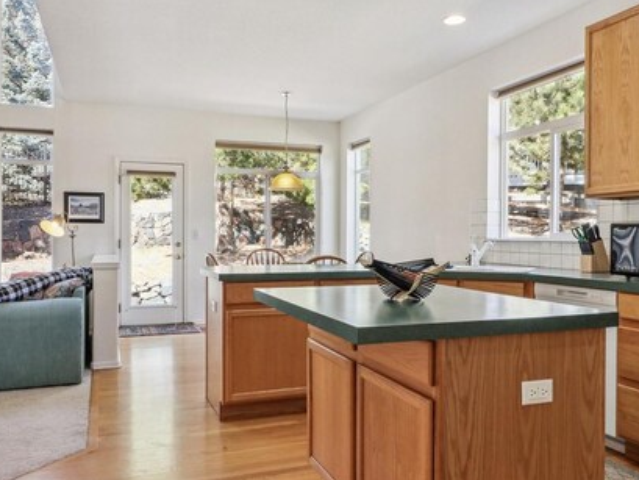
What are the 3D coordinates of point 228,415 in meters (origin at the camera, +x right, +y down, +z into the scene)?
(-0.55, 1.07, 3.46)

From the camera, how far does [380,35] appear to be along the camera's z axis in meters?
4.39

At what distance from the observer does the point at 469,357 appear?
4.93ft

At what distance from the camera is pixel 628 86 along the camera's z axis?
3.10 meters

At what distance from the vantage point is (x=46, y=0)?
3.83m

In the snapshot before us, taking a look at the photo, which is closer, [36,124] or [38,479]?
[38,479]

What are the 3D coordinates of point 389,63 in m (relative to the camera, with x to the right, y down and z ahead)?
(0.64, -1.59, 5.11)

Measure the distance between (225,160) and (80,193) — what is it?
181cm

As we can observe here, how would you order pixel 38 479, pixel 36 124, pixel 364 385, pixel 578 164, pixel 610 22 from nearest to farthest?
pixel 364 385 → pixel 38 479 → pixel 610 22 → pixel 578 164 → pixel 36 124

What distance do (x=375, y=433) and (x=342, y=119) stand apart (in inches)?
250

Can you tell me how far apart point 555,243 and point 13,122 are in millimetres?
5931

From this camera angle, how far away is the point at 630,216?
3.48 meters

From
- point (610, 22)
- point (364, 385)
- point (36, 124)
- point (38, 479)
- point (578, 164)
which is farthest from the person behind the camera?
point (36, 124)

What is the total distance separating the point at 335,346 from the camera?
6.86ft

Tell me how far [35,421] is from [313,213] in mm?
4952

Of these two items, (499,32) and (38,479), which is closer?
(38,479)

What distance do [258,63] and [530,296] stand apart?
320cm

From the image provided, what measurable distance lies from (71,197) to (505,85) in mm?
4978

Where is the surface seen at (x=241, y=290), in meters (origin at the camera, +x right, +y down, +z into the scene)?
(-0.47, 0.30, 3.40)

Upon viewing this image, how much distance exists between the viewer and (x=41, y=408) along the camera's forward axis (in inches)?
143

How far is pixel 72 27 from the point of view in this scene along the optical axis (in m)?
4.31

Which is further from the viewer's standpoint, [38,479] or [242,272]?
[242,272]

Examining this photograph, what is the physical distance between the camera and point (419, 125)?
19.0 feet
